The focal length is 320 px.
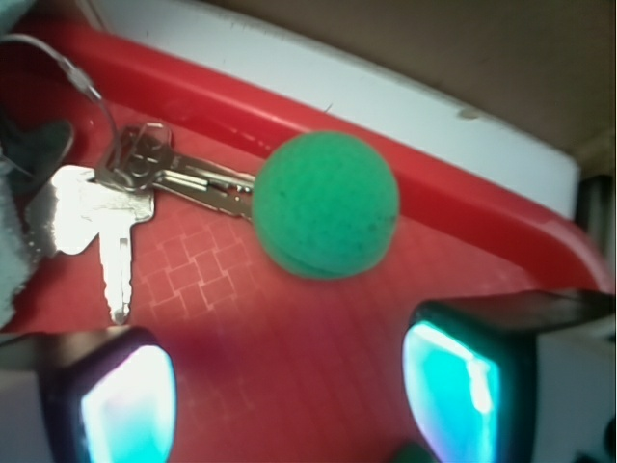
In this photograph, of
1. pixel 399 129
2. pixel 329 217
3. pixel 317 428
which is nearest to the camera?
pixel 329 217

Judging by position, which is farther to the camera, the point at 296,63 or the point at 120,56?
the point at 296,63

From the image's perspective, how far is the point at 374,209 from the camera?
3.07 inches

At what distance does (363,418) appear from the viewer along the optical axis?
100 millimetres

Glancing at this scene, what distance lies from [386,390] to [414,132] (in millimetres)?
98

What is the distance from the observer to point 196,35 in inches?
5.04

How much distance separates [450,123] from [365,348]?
0.098 metres

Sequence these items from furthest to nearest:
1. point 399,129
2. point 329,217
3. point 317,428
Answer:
point 399,129 > point 317,428 > point 329,217

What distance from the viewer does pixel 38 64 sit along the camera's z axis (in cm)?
10.7

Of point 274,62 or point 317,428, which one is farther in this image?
point 274,62

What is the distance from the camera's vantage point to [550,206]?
12.8 cm

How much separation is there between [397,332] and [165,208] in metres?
0.089

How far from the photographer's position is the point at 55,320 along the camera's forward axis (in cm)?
9.6

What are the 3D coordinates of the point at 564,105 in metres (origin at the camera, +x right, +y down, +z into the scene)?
(0.107, -0.051, 0.114)

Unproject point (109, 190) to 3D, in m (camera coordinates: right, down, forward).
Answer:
(-0.061, -0.015, 0.104)

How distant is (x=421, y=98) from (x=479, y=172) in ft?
0.128

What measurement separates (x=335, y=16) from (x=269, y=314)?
0.114 m

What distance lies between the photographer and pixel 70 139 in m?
0.104

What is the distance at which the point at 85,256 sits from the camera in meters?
0.101

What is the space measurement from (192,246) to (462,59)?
12.1 cm

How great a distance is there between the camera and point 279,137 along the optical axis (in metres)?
0.105

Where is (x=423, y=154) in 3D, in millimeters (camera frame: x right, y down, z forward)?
(42, -26, 102)

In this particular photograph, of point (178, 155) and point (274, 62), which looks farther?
point (274, 62)
